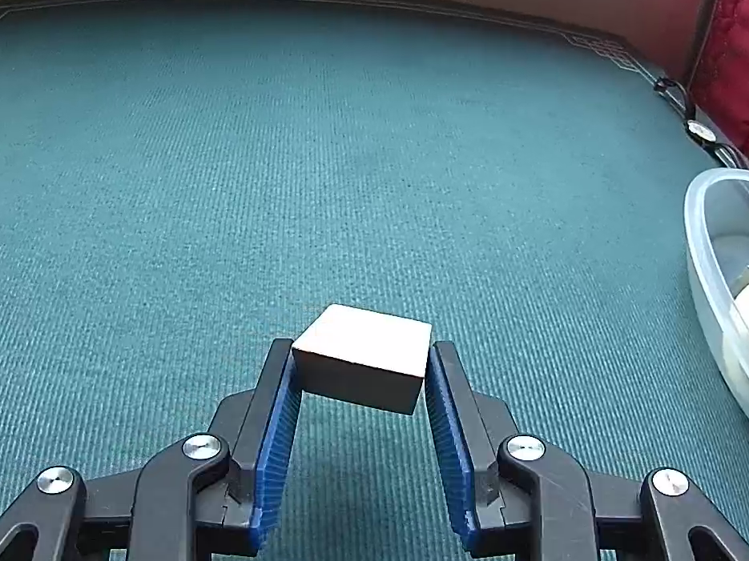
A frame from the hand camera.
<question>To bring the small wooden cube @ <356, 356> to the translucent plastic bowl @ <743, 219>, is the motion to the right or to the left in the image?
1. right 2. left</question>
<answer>1.</answer>
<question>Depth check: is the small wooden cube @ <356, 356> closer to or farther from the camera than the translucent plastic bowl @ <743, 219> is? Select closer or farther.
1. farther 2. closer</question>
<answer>2.</answer>
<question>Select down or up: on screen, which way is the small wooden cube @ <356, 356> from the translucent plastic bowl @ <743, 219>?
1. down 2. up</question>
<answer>1.</answer>
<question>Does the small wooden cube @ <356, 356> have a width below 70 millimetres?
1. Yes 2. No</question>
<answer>1.</answer>
